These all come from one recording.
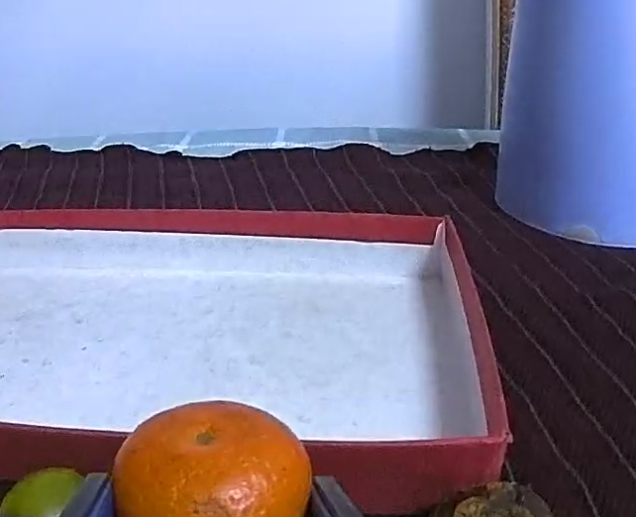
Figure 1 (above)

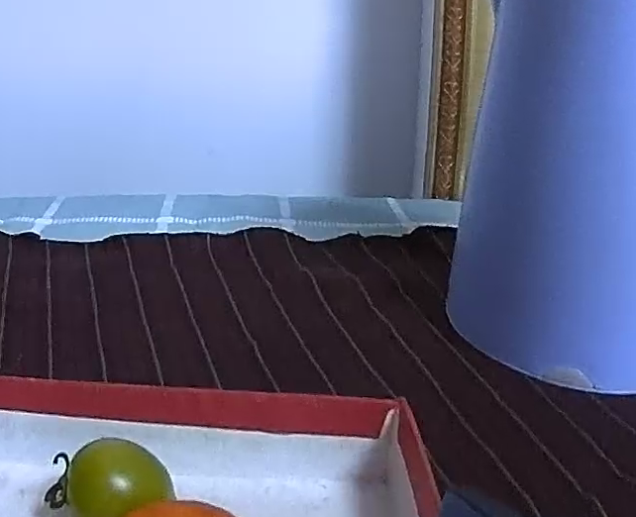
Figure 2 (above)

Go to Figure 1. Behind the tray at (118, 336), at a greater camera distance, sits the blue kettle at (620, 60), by nine centimetres.
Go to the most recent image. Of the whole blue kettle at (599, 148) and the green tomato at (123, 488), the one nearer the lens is the green tomato.
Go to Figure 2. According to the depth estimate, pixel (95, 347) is thirty-four centimetres from the camera.
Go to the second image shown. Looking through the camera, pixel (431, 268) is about forty-seven centimetres away.
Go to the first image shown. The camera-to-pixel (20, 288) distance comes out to thirty-eight centimetres.
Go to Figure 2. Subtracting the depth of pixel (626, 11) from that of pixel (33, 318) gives seven centimetres.
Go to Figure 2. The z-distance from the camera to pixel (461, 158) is sixty-nine centimetres.
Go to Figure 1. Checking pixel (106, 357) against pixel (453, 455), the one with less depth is pixel (453, 455).
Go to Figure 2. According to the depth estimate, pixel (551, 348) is thirty-four centimetres from the camera.
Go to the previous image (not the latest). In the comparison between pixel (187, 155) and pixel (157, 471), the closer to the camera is pixel (157, 471).
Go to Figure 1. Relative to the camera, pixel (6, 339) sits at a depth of thirty-four centimetres.
